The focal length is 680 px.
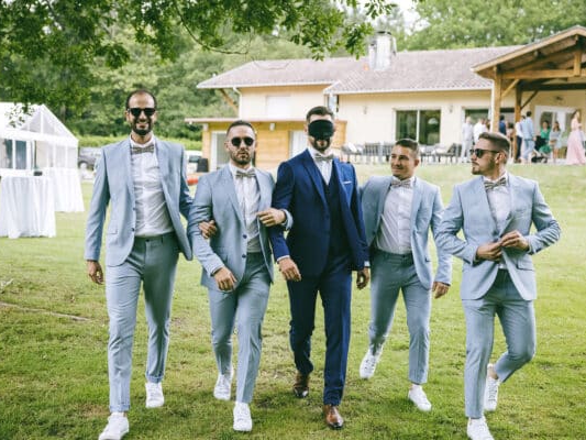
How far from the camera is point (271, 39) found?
5386cm

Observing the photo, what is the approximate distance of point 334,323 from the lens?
479 centimetres

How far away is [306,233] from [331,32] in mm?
4780

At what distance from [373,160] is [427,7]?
25886mm

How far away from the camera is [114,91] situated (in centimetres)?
4883

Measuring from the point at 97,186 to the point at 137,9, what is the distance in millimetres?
5372

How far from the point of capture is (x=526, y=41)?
154ft

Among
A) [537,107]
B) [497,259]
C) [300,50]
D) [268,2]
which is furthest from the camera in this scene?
[300,50]

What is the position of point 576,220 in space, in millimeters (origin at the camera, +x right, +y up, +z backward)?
(6614, -13, -15832)

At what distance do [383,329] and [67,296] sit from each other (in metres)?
5.06

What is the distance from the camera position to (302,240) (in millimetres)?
4878

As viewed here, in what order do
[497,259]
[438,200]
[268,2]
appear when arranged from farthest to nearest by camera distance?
[268,2] → [438,200] → [497,259]

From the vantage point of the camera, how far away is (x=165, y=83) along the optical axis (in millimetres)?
49491

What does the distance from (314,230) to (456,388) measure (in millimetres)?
1985

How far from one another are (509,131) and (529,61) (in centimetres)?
295

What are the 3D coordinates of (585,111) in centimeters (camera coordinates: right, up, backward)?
(1291, 478, -2996)

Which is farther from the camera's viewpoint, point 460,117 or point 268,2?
point 460,117

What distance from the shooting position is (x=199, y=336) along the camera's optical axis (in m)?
7.27

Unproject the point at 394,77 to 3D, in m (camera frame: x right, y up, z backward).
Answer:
(4.78, 6.72, -32.15)

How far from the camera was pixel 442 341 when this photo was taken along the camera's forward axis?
7.21 meters

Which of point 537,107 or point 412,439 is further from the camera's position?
point 537,107

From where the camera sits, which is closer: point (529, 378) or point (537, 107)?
point (529, 378)

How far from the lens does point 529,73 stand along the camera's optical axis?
24020 mm
